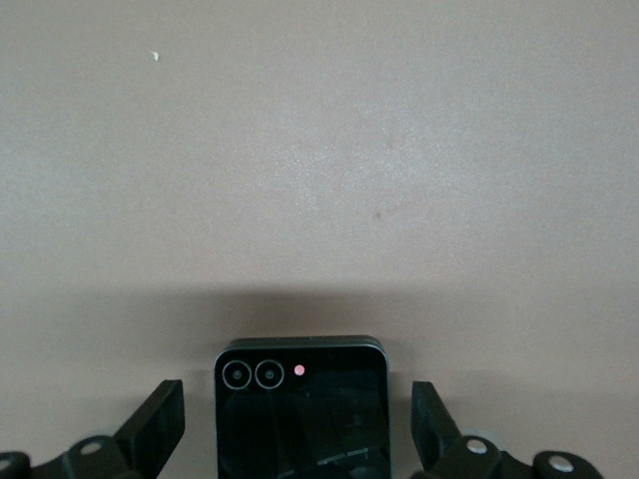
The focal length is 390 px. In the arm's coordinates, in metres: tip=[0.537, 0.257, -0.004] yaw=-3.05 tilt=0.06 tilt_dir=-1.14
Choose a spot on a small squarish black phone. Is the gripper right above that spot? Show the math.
Small squarish black phone: at (301, 409)
Spot straight below the gripper: (298, 390)
Offset right in the picture ≈ 0.002 m
Offset up in the picture ≈ -0.005 m
Picture right, in the arm's axes = (cos(yaw), sin(yaw)) = (cos(-3.05), sin(-3.05)) = (-0.996, -0.091)
Picture up, in the arm's axes = (-sin(yaw), cos(yaw)) = (0.091, -0.996)
Move = offset right × picture right + offset up × picture up = 0.002 × (-0.996, -0.091) + (-0.005) × (0.091, -0.996) = (-0.002, 0.005) m
Target = tip + move = (0.537, 0.257) + (-0.002, 0.005) = (0.535, 0.262) m
Length of the move = √((-0.002)² + 0.005²) = 0.005 m
Lined up (within 0.02 m)? 0.005 < 0.02, so yes
